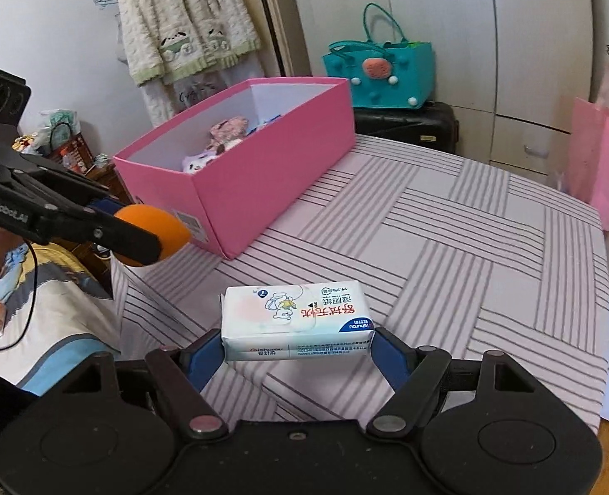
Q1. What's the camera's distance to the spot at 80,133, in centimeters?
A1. 117.7 cm

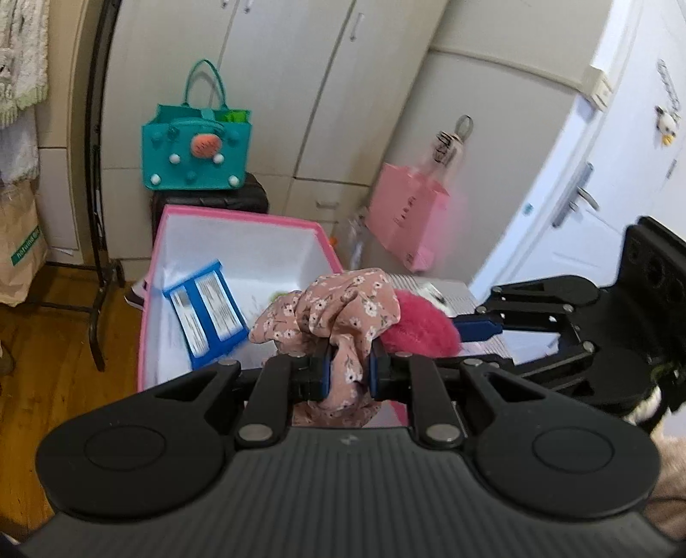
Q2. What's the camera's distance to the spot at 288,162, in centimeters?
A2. 109.6 cm

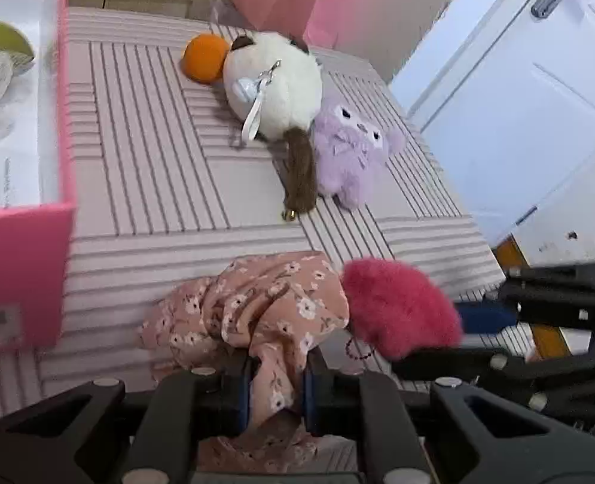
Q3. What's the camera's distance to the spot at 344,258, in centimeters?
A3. 31.0 cm

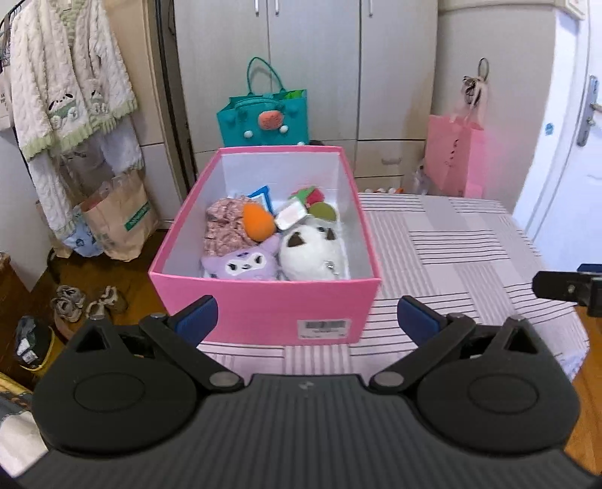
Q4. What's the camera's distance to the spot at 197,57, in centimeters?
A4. 85.6 cm

